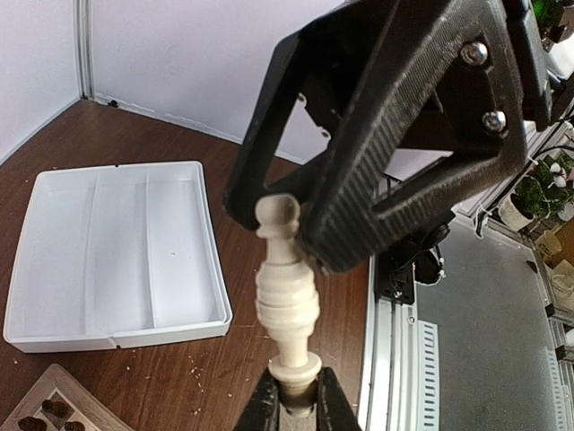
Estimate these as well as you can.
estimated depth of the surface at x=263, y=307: 7.6 cm.
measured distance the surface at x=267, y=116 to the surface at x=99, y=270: 35.4 cm.
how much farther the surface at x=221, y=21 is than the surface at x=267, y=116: 36.7 cm.
